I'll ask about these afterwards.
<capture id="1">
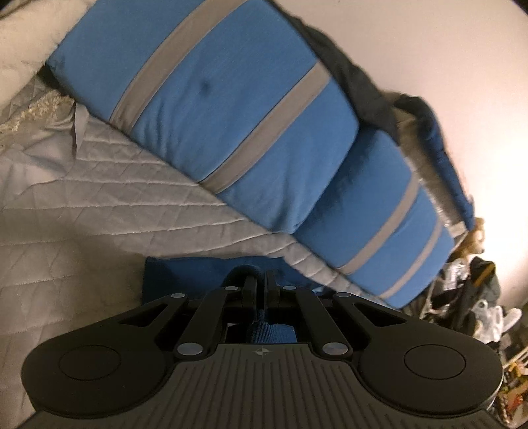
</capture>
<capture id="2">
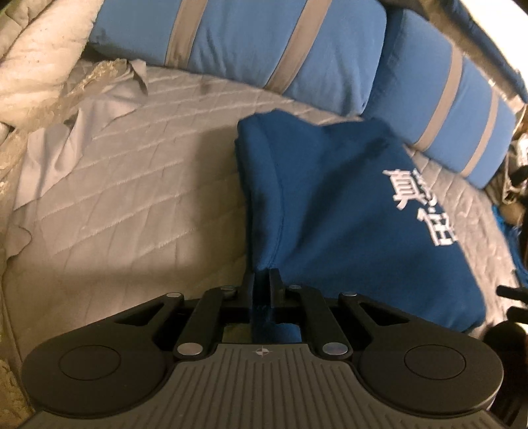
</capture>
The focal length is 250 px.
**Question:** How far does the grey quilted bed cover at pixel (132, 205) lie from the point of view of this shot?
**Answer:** roughly 20.6cm

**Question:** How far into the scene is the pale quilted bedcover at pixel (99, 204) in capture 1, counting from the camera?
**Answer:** roughly 25.9cm

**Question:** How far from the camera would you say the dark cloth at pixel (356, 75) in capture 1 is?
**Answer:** roughly 46.8cm

